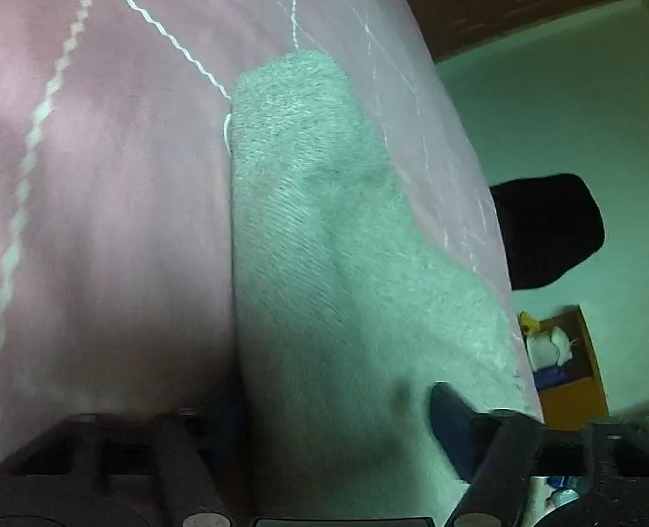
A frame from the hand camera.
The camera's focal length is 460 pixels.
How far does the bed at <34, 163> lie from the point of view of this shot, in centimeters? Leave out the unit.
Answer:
9.9
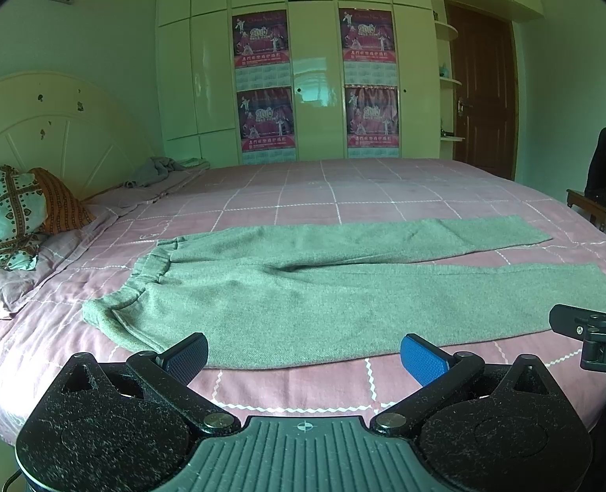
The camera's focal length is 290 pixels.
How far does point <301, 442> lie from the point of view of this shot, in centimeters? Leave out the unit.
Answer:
5.2
